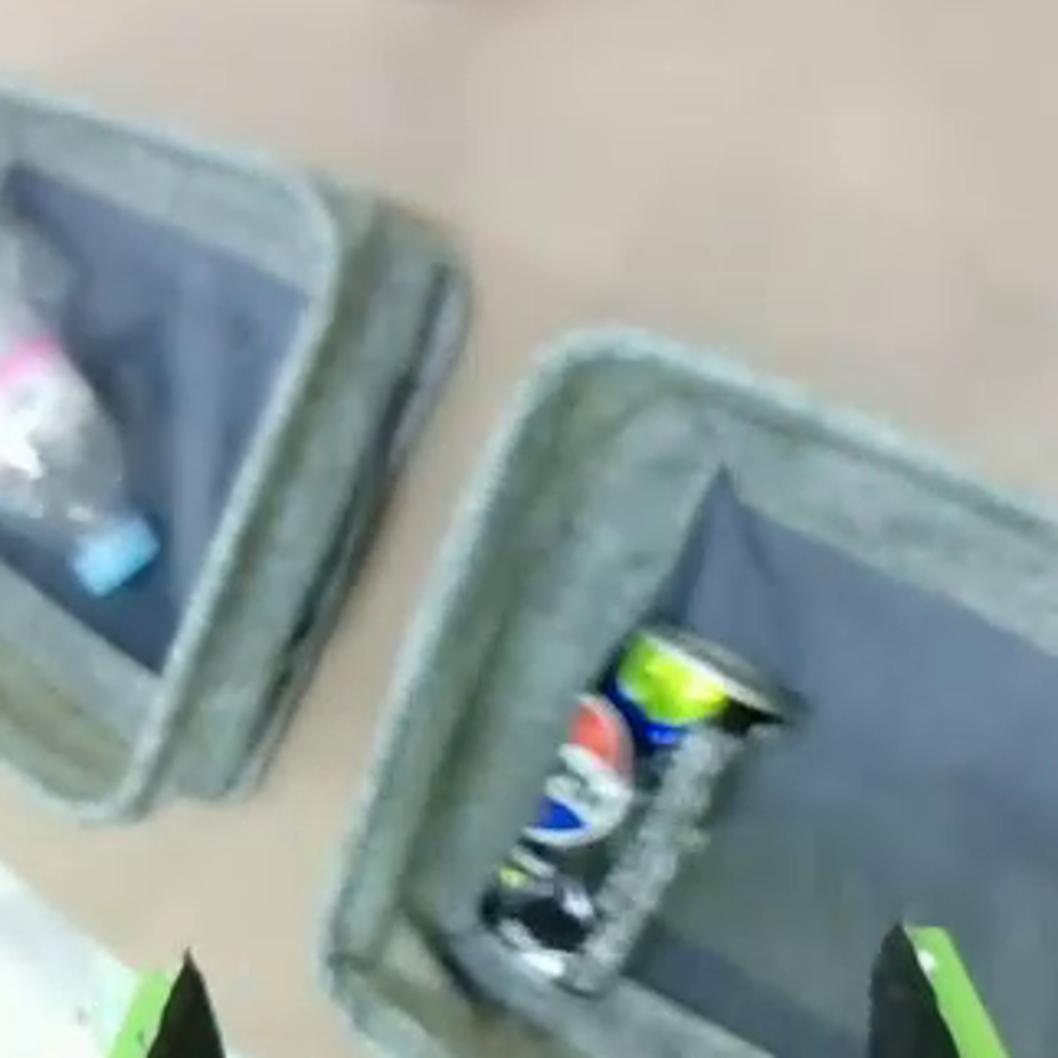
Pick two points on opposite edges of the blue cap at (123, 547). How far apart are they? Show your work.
Real size: about 3.2 cm
Endpoints: (78, 579), (149, 531)
Apparent size = sqrt((149 - 78)^2 + (579 - 531)^2) = 86 px
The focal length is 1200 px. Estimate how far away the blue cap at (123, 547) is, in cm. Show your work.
Depth = focal length * real size / apparent size = 1200 * 3.2 / 86 = 44.7 cm
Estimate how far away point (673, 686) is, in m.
0.326
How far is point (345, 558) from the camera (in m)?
0.408
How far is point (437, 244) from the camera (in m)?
0.390
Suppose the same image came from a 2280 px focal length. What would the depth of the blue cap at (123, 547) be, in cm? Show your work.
Depth = focal length * real size / apparent size = 2280 * 3.2 / 86 = 84.8 cm
